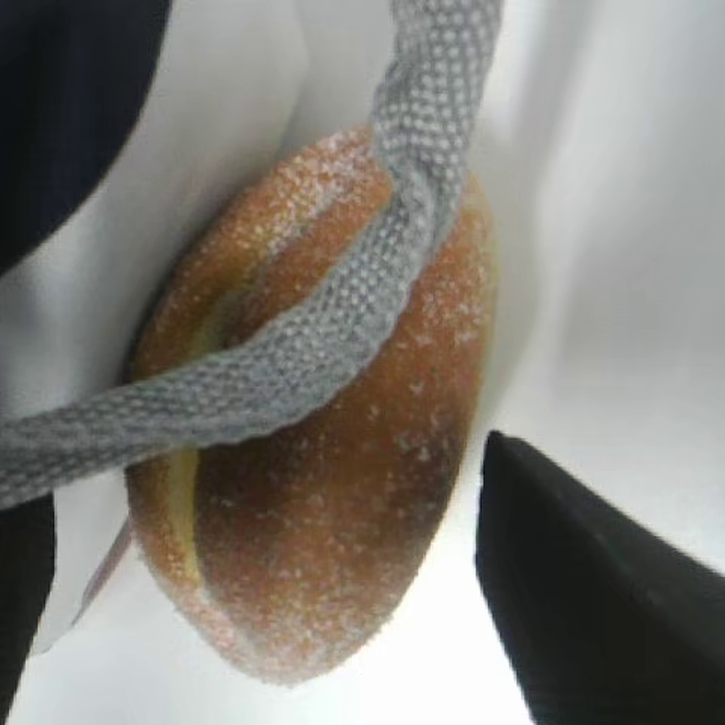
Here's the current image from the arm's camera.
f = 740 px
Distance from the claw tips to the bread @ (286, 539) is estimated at 0.9 cm.
